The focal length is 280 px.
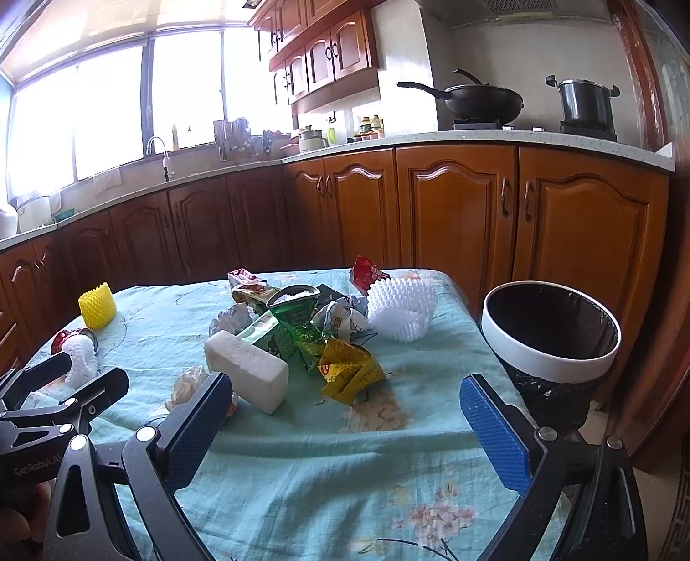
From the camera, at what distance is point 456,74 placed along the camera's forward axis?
0.93 m

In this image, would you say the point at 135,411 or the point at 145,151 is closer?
the point at 135,411

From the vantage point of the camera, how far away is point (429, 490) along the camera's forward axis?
13.5 cm

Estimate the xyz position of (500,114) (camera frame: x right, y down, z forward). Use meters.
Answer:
(0.513, -0.559, 0.705)

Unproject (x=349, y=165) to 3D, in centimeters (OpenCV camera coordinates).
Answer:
(1.8, -46.0, 105.5)

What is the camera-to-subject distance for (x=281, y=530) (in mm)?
114

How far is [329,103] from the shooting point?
1715mm

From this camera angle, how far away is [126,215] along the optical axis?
1.04 meters

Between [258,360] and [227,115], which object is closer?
[258,360]

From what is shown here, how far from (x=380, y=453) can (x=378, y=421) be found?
3.9 cm

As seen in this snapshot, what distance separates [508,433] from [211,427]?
0.325 ft

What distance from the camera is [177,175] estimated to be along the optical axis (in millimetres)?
1444

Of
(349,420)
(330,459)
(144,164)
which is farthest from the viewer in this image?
(144,164)

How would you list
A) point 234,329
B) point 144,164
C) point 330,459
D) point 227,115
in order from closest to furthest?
point 330,459, point 234,329, point 144,164, point 227,115

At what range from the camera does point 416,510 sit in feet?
0.41

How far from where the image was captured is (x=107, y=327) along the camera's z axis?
36.3 cm

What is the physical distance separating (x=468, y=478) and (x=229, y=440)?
17.9cm

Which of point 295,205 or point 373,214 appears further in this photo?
point 295,205

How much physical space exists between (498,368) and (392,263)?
838 millimetres

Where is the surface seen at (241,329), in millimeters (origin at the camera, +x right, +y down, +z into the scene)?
(-109, 51, 278)

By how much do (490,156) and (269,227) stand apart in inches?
47.66

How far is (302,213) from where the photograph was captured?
1.44 meters

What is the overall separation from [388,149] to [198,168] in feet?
4.24
